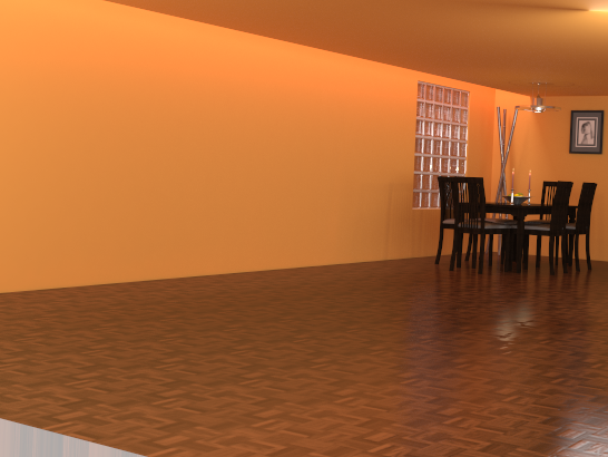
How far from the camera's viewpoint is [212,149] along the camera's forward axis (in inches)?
284

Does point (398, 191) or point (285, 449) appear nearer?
point (285, 449)

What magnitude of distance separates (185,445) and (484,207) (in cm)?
569

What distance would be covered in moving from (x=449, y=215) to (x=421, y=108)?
1.20 m

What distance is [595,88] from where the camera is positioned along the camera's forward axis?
9296 millimetres

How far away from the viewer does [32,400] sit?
10.7 ft

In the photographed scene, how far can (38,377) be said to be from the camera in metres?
3.62

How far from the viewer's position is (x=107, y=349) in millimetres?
4200

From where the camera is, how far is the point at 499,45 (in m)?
6.71

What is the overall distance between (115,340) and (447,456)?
210 centimetres

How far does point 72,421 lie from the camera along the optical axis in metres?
3.01

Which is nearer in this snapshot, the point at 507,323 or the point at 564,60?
the point at 507,323

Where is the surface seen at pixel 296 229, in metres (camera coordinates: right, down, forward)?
(-0.06, 0.00, 8.07)

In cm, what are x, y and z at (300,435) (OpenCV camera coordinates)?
(-1, 60, 291)

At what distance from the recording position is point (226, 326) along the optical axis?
492 centimetres

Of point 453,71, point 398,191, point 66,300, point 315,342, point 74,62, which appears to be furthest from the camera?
point 398,191

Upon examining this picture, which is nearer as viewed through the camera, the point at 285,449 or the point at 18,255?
the point at 285,449

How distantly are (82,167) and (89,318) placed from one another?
154 centimetres

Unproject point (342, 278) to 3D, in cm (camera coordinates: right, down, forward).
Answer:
(29, 37, 740)

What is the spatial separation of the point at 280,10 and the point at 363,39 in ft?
3.79

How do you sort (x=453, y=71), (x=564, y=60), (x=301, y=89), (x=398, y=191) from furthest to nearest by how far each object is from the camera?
(x=398, y=191), (x=453, y=71), (x=301, y=89), (x=564, y=60)

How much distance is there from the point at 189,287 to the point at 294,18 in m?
1.85

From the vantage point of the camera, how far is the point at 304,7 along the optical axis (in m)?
5.63
